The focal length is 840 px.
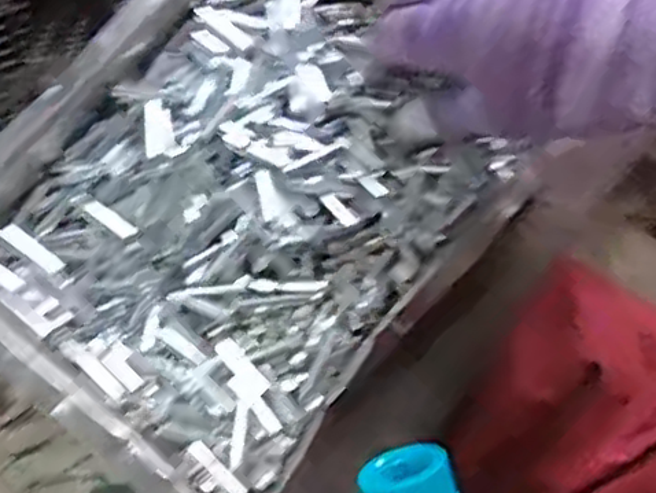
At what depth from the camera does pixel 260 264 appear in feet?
1.129

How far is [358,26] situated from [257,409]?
184 mm

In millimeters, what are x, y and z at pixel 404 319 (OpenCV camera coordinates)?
(30, 30, 346)

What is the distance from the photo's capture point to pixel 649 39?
0.982 feet

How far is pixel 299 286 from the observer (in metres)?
0.343

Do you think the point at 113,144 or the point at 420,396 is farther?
the point at 420,396

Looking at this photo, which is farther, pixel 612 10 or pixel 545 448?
pixel 545 448

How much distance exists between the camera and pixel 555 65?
31.0 centimetres

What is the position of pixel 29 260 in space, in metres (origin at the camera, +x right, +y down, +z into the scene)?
(-0.122, 0.006, 0.330)

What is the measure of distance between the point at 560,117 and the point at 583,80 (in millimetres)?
16

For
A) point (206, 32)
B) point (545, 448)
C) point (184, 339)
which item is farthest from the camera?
point (545, 448)

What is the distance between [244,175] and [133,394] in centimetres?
10.1

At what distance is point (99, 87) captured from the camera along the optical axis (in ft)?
1.139

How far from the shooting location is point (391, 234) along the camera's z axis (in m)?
0.354

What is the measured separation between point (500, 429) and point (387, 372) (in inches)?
2.76

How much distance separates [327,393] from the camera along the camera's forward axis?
0.328m

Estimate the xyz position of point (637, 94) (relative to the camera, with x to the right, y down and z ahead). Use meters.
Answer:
(0.108, -0.053, 0.308)

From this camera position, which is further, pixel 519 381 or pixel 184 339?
pixel 519 381

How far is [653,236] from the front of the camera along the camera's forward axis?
1.022m

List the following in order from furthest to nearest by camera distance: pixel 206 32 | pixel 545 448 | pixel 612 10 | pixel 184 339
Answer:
pixel 545 448 > pixel 206 32 > pixel 184 339 > pixel 612 10

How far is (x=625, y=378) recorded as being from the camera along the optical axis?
1.590ft

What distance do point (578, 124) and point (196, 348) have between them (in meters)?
0.169
